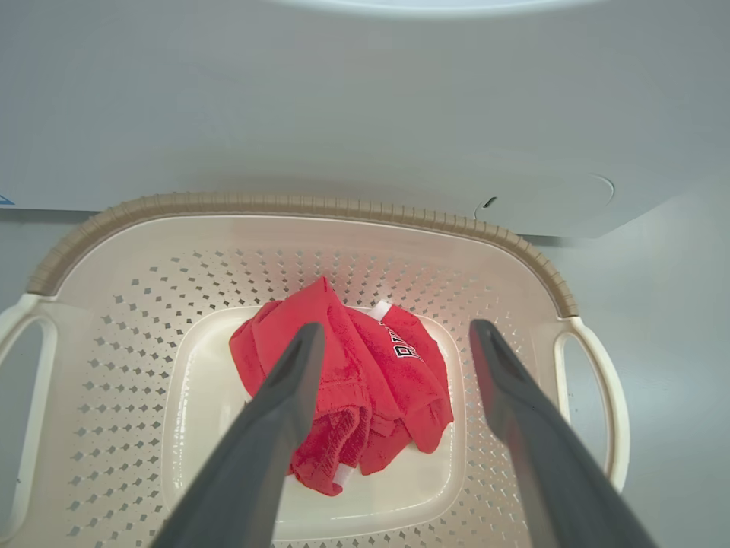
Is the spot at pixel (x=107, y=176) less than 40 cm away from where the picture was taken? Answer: Yes.
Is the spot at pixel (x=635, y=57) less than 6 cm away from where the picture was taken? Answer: No.
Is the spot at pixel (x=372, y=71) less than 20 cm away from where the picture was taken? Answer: Yes.
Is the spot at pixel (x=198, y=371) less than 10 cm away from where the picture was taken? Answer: No.
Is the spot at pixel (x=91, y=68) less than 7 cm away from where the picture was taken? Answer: No.
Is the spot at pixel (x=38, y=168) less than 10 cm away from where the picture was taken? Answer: No.
